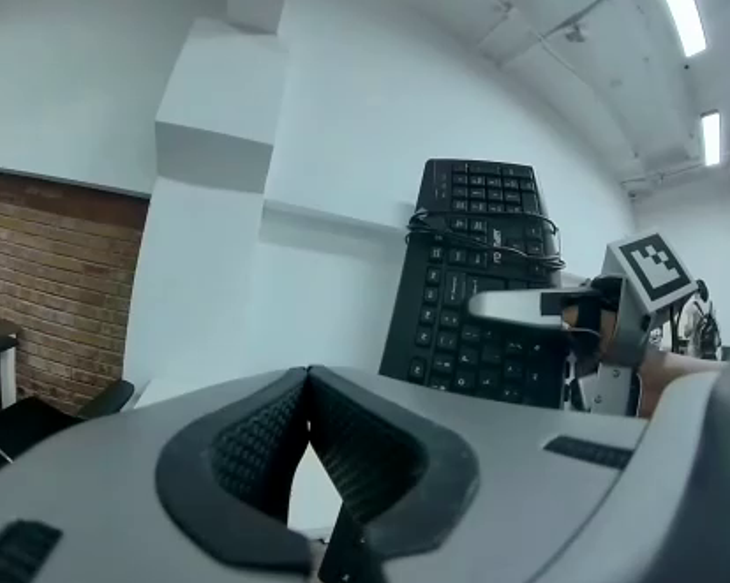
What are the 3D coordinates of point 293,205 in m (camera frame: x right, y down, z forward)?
(-0.268, -0.332, 0.958)

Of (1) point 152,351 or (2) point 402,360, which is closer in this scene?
(2) point 402,360

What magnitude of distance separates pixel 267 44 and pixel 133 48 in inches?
27.02

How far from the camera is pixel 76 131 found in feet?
1.740

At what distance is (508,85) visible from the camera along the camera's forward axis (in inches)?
64.75

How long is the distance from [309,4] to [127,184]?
1.366 metres

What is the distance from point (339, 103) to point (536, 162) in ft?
5.092

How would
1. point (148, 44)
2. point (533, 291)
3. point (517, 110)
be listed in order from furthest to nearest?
point (517, 110)
point (148, 44)
point (533, 291)

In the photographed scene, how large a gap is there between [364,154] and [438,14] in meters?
1.386

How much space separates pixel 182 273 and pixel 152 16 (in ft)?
4.357

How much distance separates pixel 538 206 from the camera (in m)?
0.272

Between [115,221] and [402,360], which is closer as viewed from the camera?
[402,360]

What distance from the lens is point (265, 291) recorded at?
108.3 centimetres

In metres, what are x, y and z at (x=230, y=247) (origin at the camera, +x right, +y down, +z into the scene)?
(-0.466, -0.146, 0.834)

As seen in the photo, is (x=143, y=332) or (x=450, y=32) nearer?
(x=143, y=332)

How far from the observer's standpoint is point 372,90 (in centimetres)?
110.1

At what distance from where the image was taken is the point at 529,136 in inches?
67.41

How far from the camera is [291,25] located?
890mm

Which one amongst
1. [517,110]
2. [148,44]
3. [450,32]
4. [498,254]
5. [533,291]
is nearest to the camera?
[533,291]

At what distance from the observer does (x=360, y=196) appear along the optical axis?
108.2 cm

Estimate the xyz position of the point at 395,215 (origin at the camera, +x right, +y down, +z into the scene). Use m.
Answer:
(0.144, -0.331, 1.164)

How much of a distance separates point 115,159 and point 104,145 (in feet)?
0.288

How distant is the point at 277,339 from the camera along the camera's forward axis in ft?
3.679
